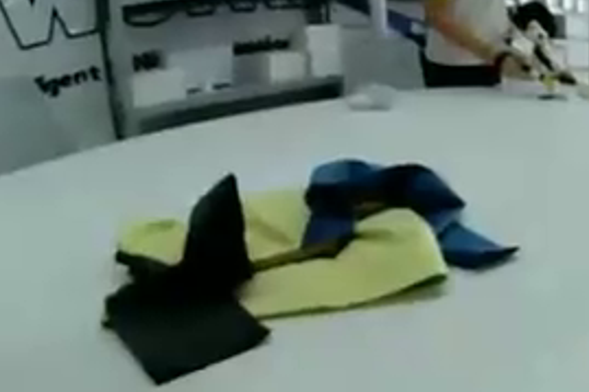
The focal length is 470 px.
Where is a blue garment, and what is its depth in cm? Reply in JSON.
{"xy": [347, 187], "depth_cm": 45.4}
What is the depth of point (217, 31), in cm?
264.9
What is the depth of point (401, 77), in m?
2.25
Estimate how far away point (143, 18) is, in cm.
240.2
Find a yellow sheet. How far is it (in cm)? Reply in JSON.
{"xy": [390, 259], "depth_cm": 38.3}
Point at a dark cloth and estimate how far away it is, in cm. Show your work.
Pixel: (180, 320)
Opposite edges: (128, 345), (247, 256)
Apparent size = √((247 - 128)² + (345 - 256)²) = 149 px
True size ≈ 11.4 cm
Distance = focal length × true size / apparent size = 470 × 11.4 / 149 = 36.0 cm
